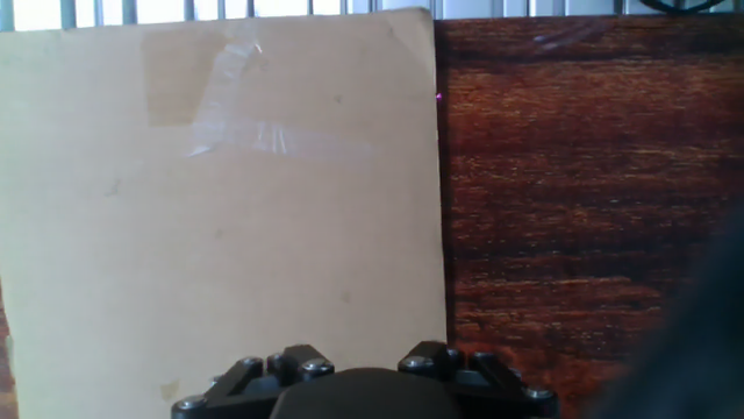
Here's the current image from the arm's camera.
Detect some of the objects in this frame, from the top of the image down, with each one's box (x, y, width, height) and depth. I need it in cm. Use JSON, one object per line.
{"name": "brown cardboard sheet", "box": [0, 9, 445, 410], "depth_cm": 34.0}
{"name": "clear plastic tape", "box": [188, 24, 185, 141], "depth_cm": 33.6}

